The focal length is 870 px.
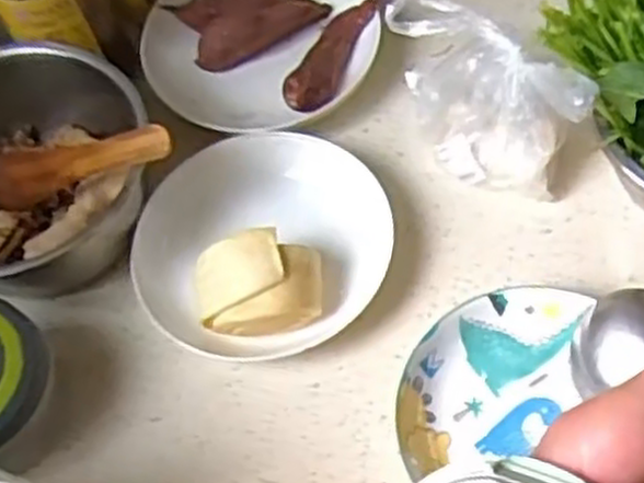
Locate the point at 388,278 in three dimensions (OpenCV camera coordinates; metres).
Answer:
(0.054, 0.030, 0.695)

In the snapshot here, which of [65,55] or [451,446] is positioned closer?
[451,446]

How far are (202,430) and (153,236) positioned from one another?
0.16 metres

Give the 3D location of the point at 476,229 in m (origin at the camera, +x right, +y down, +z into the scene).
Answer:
(0.131, -0.010, 0.724)

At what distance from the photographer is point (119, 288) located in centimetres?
73.8

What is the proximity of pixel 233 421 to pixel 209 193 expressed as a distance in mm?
188

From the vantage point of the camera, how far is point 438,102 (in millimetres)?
743

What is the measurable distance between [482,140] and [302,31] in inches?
8.58

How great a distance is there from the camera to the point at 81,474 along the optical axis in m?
0.66

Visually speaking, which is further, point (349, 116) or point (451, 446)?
point (349, 116)

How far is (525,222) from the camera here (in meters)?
0.72

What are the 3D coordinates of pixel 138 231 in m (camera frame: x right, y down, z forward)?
(-0.142, -0.006, 0.712)

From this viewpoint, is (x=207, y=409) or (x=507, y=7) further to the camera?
(x=507, y=7)

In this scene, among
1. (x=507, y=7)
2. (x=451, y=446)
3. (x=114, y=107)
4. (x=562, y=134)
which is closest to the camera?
(x=451, y=446)

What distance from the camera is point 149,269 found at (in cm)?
70.6

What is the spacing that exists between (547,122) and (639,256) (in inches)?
5.26

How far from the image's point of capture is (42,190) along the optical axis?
73.5 centimetres

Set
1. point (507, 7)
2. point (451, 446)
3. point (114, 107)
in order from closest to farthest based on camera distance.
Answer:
point (451, 446) → point (114, 107) → point (507, 7)

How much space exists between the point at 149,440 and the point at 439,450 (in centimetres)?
21.8

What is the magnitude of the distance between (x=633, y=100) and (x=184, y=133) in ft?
1.26

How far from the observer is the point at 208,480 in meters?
0.64

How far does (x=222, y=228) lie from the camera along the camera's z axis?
72.2 cm

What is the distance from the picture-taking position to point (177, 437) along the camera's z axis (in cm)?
66.3
